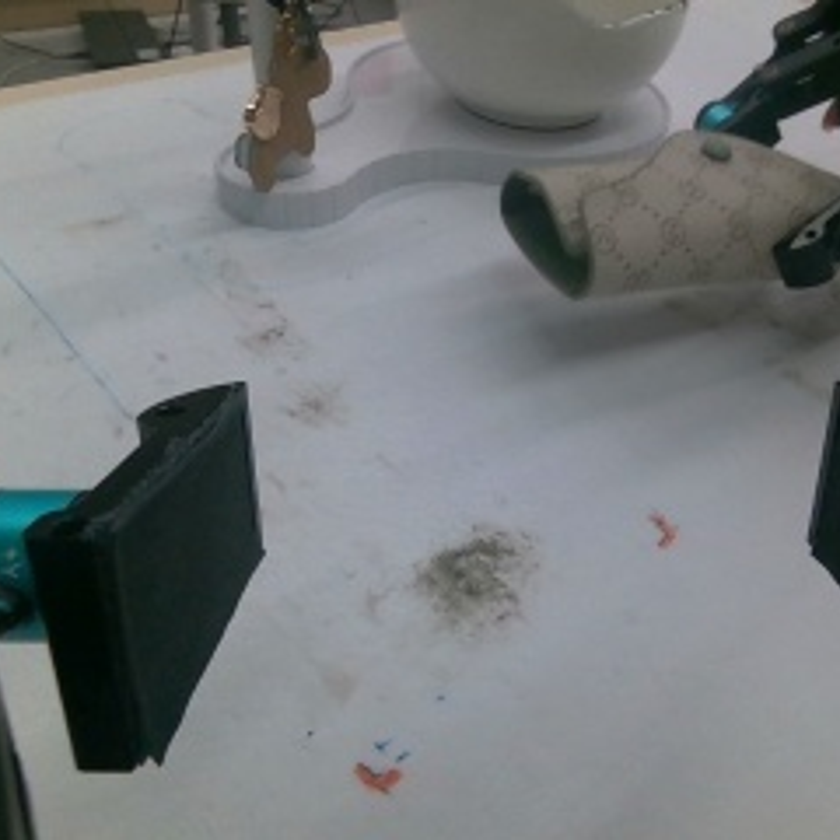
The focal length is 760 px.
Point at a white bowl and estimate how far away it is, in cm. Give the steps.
Position in the image: (537, 61)
Edges: (425, 64), (659, 64)
Apparent size = 659 - 425 = 234 px
Real size ≈ 10.6 cm
Distance = focal length · real size / apparent size = 760 · 10.6 / 234 = 34.4 cm
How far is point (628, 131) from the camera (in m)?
0.374
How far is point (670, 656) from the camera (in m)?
0.180
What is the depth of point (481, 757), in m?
0.158
